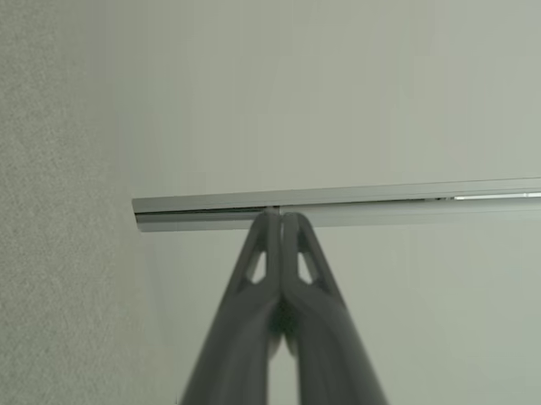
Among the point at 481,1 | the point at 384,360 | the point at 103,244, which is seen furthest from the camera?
the point at 384,360

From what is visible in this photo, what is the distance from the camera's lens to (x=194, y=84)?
66.9 cm

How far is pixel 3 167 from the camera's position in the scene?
0.784ft

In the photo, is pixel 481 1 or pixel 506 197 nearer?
pixel 481 1

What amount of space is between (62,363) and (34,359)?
0.097 ft

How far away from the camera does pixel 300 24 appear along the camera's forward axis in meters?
0.627

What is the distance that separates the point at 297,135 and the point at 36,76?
1.525 ft

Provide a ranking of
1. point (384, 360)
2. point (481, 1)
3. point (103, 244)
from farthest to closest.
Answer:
point (384, 360)
point (481, 1)
point (103, 244)

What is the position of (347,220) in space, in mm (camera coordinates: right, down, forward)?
(134, 31, 768)

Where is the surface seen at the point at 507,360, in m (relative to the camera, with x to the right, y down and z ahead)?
(0.478, 0.319, 0.873)

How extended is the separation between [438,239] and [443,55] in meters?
0.317

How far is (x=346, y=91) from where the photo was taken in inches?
26.34

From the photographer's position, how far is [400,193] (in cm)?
73.9

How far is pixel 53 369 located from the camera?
270mm

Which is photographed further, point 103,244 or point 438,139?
point 438,139

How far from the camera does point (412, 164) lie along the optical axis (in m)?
0.723

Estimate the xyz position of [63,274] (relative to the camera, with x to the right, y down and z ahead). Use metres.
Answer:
(-0.132, 0.046, 0.291)

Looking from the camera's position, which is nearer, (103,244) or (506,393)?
(103,244)

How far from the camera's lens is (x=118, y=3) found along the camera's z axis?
62.0 cm

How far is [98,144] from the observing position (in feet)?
1.185

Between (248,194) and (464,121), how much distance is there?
0.367 metres

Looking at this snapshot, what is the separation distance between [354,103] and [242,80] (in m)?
0.174

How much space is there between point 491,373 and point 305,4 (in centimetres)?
79.8
